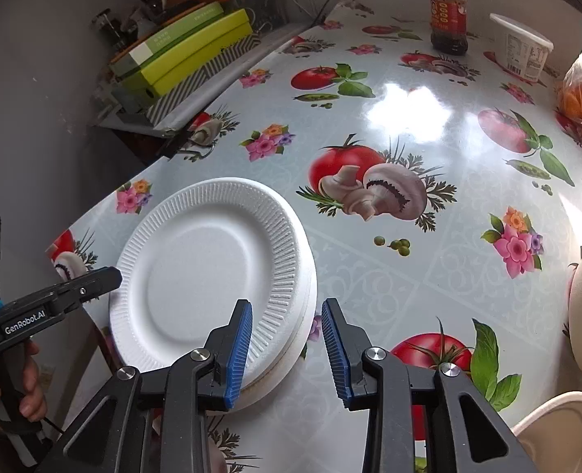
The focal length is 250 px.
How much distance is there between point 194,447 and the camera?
4.0cm

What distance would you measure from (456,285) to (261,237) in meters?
0.136

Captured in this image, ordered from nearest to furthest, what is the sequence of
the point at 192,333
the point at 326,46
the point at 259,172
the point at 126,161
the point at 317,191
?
the point at 192,333 < the point at 317,191 < the point at 259,172 < the point at 326,46 < the point at 126,161

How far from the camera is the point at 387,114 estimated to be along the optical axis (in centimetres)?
22.1

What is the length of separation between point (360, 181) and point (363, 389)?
15.9 centimetres

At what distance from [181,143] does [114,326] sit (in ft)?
0.827

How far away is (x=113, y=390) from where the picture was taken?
51mm

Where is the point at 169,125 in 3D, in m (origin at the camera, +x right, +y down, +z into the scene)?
(-0.206, -0.191, 0.363)

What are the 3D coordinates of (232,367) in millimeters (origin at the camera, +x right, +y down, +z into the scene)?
(-19, 43, 73)

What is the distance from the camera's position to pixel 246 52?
0.452 metres

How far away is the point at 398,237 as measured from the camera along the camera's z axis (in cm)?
16.2

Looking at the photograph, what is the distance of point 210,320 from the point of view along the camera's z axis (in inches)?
6.15

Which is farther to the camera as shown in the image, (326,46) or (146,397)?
(326,46)

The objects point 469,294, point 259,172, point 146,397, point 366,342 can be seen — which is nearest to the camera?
point 146,397

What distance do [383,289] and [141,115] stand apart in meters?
0.485

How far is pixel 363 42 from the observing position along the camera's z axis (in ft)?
1.071

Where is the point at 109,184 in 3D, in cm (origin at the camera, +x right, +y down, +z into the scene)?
(-79.4, -23.6, 87.7)

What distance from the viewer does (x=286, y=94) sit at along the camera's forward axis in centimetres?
28.7

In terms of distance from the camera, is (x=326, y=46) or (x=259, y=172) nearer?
(x=259, y=172)

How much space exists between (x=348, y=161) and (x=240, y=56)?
1.454 ft

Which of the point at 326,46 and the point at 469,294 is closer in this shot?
the point at 469,294

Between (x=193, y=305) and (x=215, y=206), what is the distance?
84 mm

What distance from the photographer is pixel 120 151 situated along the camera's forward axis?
2.819 ft
